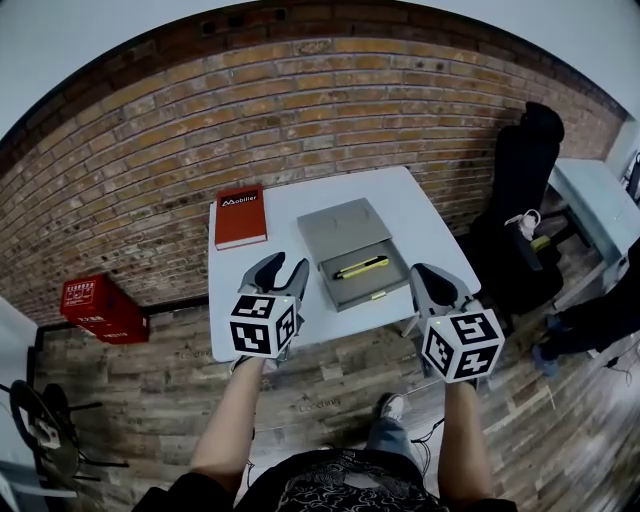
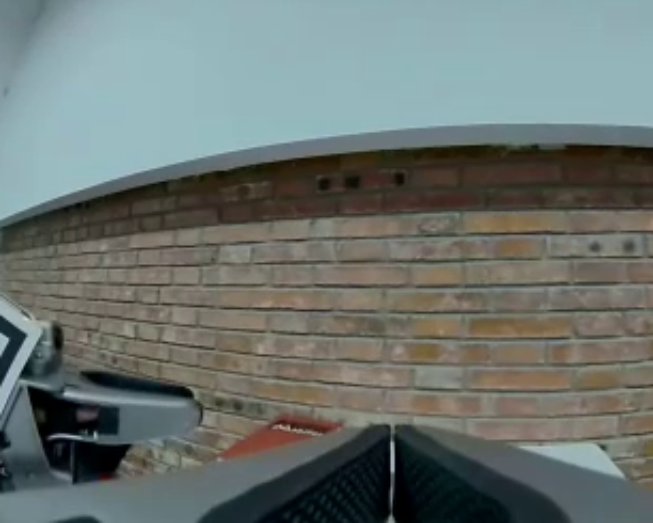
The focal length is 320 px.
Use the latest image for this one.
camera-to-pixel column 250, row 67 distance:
29 inches.
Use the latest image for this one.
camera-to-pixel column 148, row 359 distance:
39 inches.
